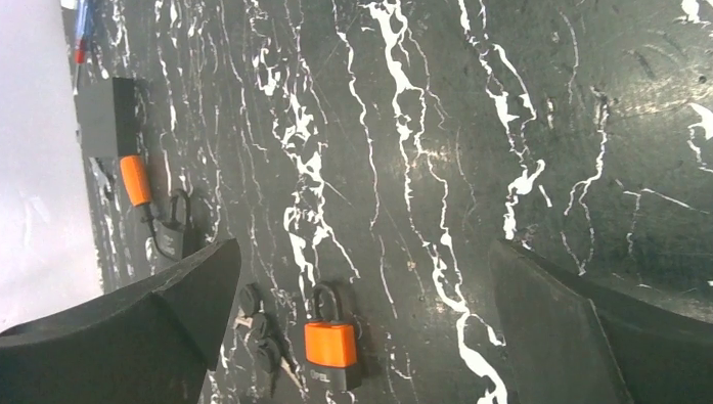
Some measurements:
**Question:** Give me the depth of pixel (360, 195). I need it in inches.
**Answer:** approximately 11.8 in

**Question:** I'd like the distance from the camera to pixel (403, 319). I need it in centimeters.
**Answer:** approximately 28.2 cm

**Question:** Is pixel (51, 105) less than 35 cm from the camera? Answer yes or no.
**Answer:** no

